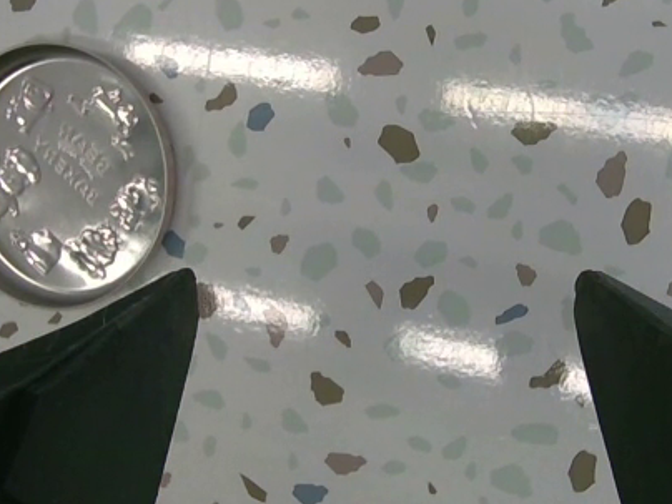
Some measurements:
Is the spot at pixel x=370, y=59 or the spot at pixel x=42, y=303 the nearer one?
That's the spot at pixel x=370, y=59.
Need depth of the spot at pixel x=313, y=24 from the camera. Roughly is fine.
Looks like 31 centimetres.
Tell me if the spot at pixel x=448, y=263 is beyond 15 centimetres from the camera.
Yes
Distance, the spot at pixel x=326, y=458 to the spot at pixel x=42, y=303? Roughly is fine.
About 17 centimetres.
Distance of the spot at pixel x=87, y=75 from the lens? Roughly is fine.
Its depth is about 34 centimetres.
